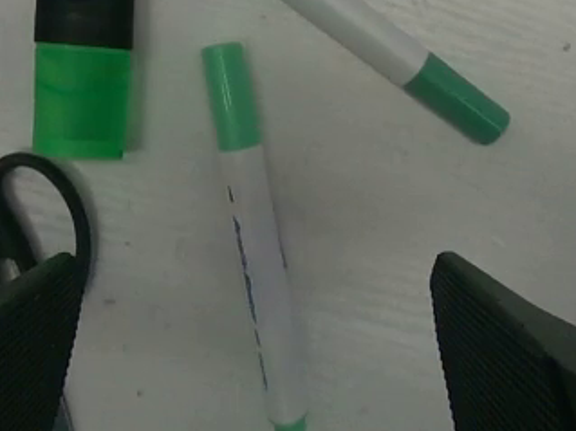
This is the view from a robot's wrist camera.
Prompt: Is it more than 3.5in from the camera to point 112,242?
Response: Yep.

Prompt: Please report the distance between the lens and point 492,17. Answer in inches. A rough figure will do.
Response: 8in.

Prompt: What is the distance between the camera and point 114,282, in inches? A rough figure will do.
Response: 9in.

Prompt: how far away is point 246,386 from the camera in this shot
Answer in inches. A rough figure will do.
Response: 9in.

